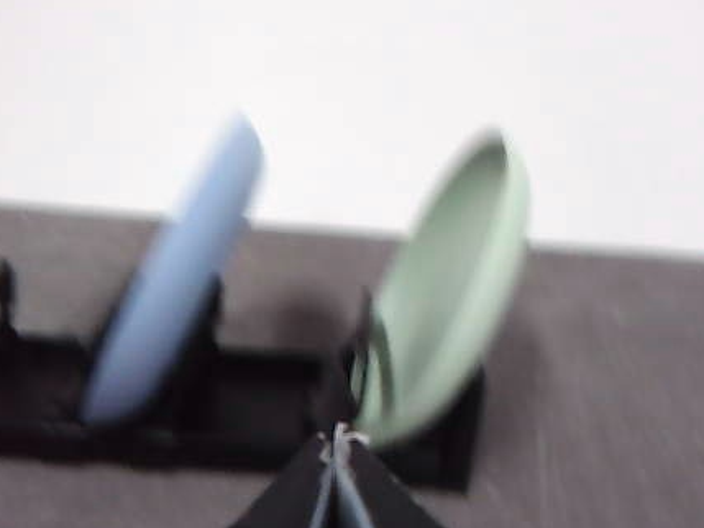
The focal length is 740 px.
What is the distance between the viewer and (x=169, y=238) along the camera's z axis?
335 millimetres

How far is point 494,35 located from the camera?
0.719 metres

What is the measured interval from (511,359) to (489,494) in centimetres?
16.3

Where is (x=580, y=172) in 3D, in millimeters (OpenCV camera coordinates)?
(234, -93, 770)

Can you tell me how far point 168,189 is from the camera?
0.782m

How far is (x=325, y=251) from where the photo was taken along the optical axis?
73.8 cm

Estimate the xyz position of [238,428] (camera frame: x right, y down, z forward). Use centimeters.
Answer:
(-7.0, 10.2, 45.1)

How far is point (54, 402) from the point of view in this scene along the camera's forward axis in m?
0.459

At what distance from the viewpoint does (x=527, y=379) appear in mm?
542

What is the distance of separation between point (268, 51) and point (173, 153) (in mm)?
143

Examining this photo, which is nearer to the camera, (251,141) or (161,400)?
(251,141)

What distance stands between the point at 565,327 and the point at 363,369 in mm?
228

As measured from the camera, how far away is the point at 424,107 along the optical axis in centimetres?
74.6

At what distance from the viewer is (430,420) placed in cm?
38.0

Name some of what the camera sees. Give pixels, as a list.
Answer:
- rack (53,392)

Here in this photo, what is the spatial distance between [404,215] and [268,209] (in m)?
0.145

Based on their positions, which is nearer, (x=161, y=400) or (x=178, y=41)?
(x=161, y=400)

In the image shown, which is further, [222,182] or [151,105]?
[151,105]
